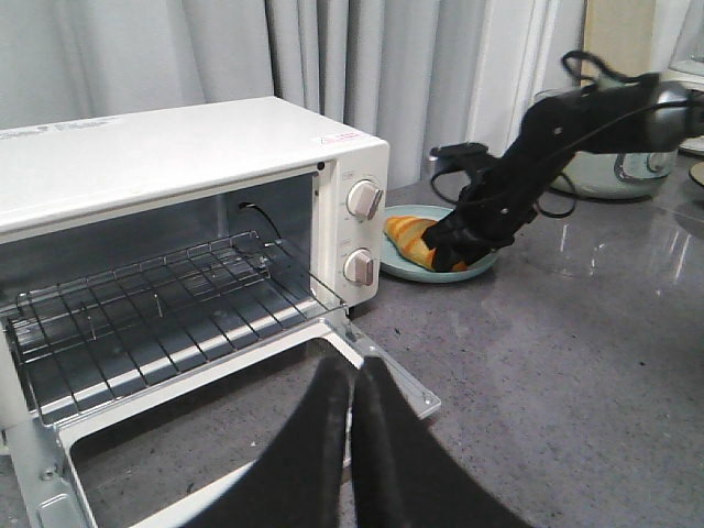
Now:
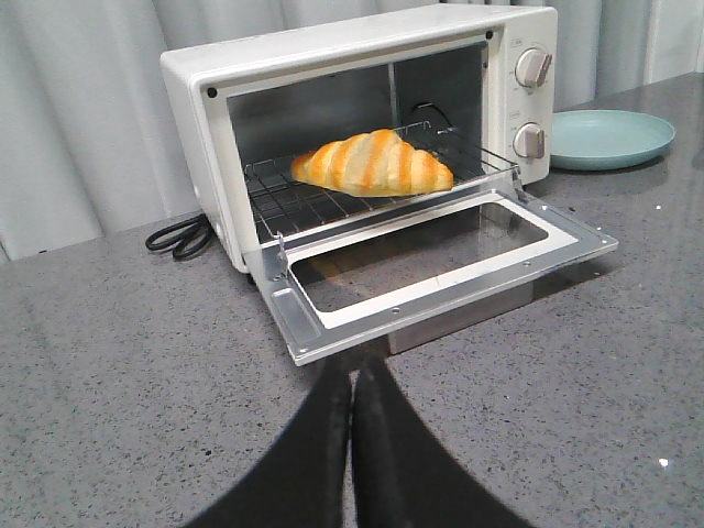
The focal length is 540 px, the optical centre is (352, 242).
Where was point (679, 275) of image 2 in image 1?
[495, 429]
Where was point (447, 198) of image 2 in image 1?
[271, 331]
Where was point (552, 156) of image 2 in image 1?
[381, 268]
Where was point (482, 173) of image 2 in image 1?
[311, 296]
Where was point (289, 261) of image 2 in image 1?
[68, 442]
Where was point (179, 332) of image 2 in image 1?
out of view
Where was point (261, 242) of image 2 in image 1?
[31, 409]
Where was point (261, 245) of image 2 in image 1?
[30, 414]
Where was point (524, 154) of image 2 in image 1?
[353, 279]
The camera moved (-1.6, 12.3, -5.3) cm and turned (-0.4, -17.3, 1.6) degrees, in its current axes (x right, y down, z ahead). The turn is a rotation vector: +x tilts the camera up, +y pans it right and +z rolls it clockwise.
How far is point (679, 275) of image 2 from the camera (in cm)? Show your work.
Match in image 1: (495, 429)
Lens distortion: small
Without the rotation = (495, 429) rotated by (0.4, 17.3, -1.6) degrees = (697, 444)
Shift in y = 444 - 275 = 169 px
Pixels from centre = 444 - 242 = 202 px
Depth = (focal length × move down - pixels from centre × move ahead) / shift = (540 × 12.3 - 202 × (-5.3)) / 169 = (6642 - (-1070.6)) / 169 = 7712.6 / 169 = 45.6 cm
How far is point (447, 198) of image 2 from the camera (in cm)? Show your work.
Match in image 1: (271, 331)
Lens distortion: small
Without the rotation = (271, 331) rotated by (0.4, 17.3, -1.6) degrees = (438, 327)
Shift in y = 327 - 198 = 129 px
Pixels from centre = 327 - 242 = 85 px
Depth = (focal length × move down - pixels from centre × move ahead) / shift = (540 × 12.3 - 85 × (-5.3)) / 129 = (6642 - (-450.5)) / 129 = 7092.5 / 129 = 55.0 cm
